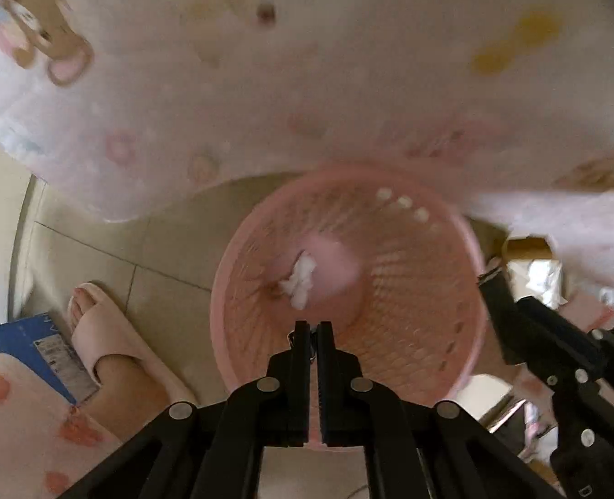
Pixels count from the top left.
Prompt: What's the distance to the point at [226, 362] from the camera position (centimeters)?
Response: 18.1

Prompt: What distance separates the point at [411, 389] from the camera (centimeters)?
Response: 25.3

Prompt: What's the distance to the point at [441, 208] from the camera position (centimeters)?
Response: 21.9

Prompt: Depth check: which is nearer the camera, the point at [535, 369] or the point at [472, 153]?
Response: point at [535, 369]

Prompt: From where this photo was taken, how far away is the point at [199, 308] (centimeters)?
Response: 38.9

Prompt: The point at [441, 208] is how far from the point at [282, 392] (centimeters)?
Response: 20.5

